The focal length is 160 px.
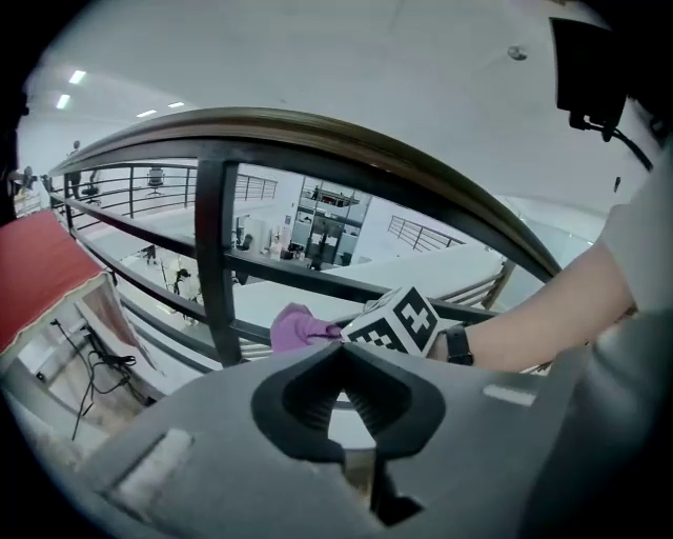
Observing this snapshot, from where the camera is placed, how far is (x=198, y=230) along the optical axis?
209 millimetres

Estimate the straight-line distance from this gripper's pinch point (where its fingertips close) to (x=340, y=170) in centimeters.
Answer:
18.8

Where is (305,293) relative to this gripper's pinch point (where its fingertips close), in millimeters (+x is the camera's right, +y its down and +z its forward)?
(-442, 333, 1933)

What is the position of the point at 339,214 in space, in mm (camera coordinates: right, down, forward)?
(40, -2483, 7653)

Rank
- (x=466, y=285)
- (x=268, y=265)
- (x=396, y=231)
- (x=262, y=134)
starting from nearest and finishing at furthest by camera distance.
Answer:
(x=262, y=134)
(x=268, y=265)
(x=466, y=285)
(x=396, y=231)

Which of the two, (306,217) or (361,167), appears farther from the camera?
(306,217)

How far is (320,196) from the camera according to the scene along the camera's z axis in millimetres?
7330

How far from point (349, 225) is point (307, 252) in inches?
102.40

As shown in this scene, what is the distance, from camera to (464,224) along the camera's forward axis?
20.8 cm

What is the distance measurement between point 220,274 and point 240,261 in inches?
1.95

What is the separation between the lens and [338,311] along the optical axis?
212.7 centimetres

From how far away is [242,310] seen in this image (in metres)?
2.160

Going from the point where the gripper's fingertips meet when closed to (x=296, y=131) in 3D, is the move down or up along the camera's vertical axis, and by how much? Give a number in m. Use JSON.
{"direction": "up", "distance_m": 0.217}

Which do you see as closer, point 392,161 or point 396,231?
point 392,161

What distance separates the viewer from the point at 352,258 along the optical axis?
8.285 meters

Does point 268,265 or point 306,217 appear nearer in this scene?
point 268,265

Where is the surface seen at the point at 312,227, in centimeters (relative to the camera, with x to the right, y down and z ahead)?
(-129.6, -184.1, 785.9)

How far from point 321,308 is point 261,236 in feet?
22.329

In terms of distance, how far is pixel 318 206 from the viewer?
24.624 ft

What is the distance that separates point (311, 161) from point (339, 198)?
7837 mm

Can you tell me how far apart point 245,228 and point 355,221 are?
562.7 cm

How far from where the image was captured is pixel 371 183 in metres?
0.191

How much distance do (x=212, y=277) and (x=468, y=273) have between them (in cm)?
271.5

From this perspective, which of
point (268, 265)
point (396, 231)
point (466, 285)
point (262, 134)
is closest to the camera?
point (262, 134)

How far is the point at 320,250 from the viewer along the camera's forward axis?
8.274 metres

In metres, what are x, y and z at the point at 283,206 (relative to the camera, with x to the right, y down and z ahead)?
(-2.646, -2.760, 7.146)

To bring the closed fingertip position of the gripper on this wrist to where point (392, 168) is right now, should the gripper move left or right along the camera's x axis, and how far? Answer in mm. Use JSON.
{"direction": "right", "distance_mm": 61}
